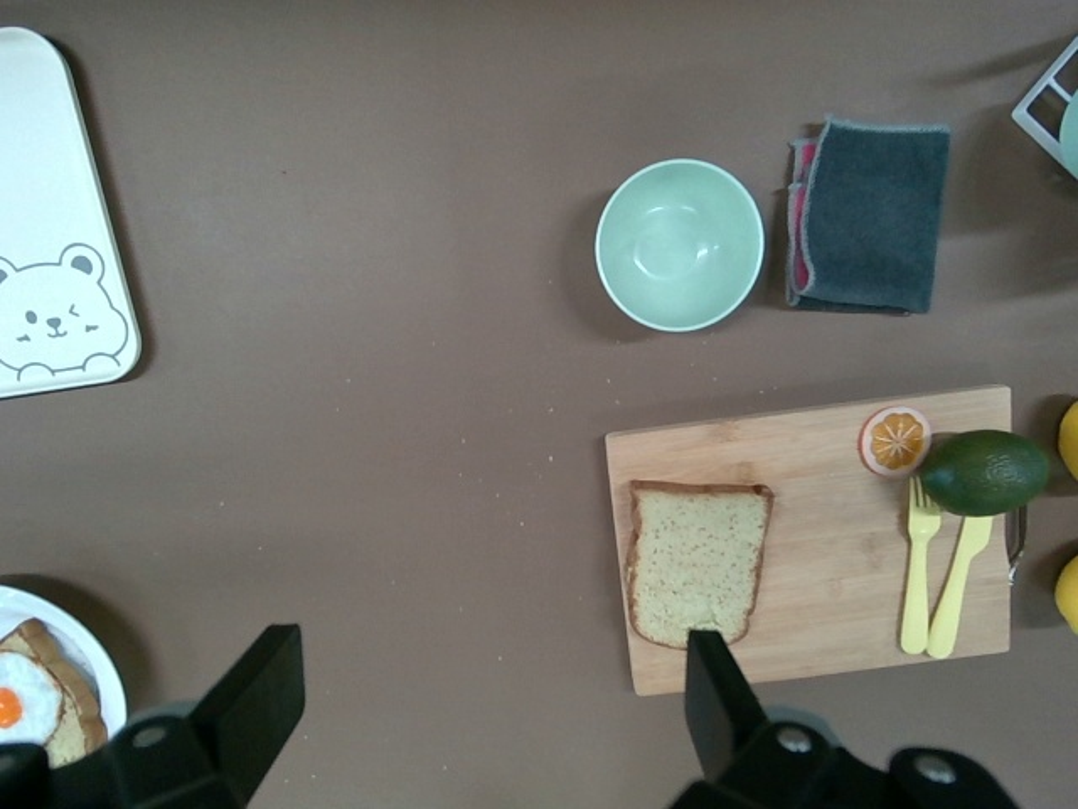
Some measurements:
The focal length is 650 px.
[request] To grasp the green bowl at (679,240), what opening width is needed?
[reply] approximately 0.120 meters
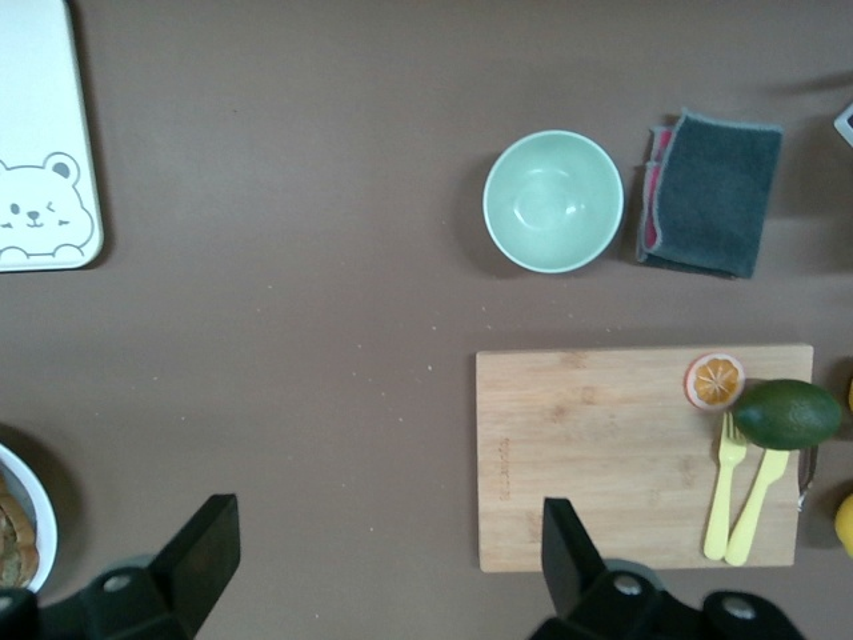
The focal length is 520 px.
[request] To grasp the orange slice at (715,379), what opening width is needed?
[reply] approximately 0.058 meters
